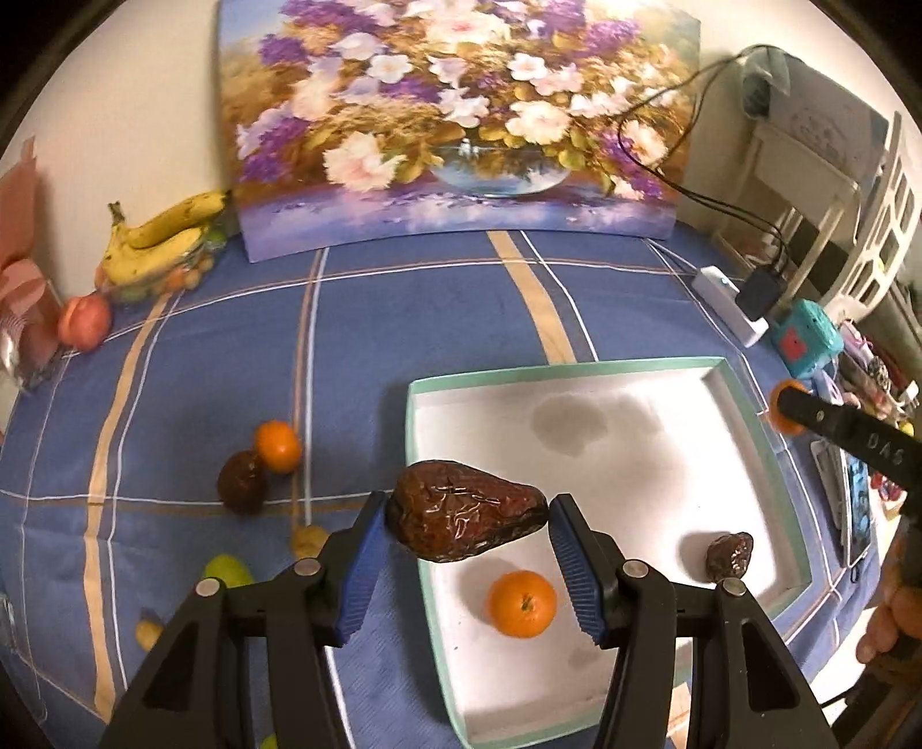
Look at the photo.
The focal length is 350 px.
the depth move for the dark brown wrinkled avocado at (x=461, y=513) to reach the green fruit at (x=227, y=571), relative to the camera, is farther
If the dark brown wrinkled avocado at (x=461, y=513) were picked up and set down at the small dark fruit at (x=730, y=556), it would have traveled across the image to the right.
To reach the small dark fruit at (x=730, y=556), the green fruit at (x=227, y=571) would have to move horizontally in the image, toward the right.
